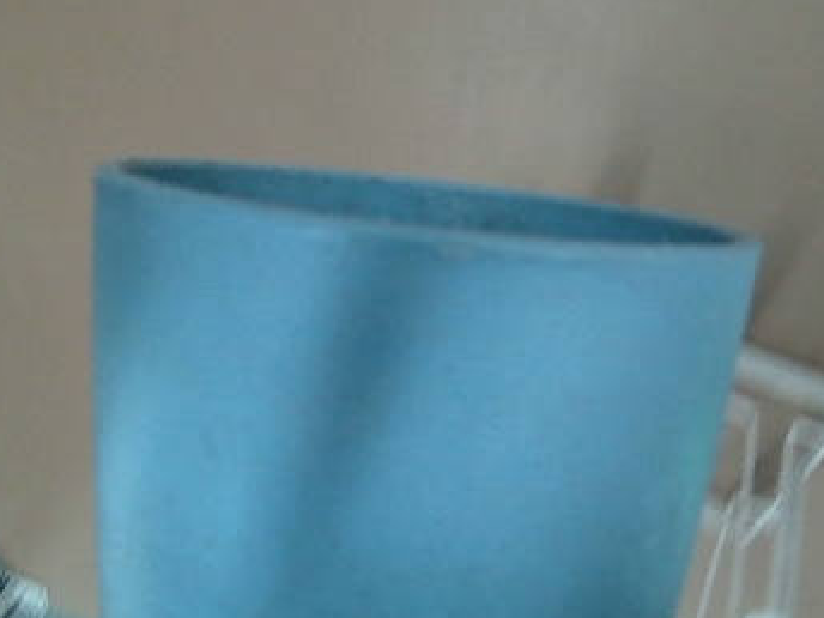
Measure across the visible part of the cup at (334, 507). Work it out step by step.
True size ≈ 7.1 cm
Edge pixels: (97, 507), (700, 507)
Size in the image = 700 - 97 = 603 px
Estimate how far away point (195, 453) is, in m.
0.09
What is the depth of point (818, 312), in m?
0.48
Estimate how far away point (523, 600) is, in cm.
9.6
